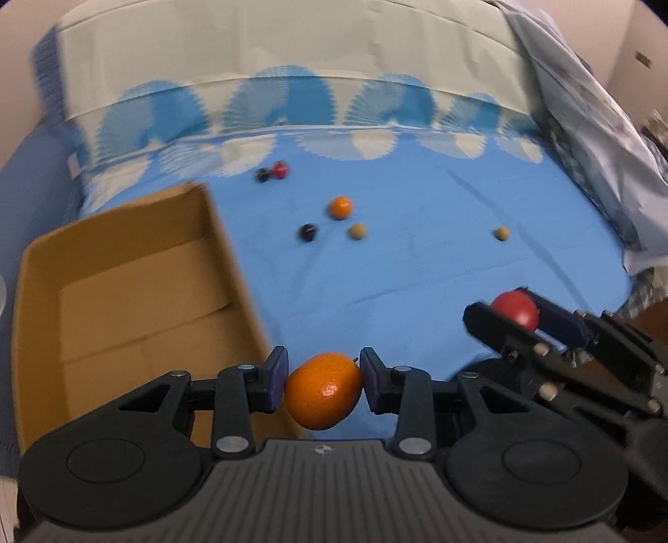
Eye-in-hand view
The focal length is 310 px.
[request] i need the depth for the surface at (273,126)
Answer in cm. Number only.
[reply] 65.3
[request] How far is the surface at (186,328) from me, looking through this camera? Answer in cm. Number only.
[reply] 36.1
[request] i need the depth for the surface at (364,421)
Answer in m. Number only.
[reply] 0.343
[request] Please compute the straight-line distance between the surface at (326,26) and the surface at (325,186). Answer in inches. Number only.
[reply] 15.2
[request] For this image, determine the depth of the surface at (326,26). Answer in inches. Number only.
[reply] 20.4
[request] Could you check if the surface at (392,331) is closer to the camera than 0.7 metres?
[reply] Yes.
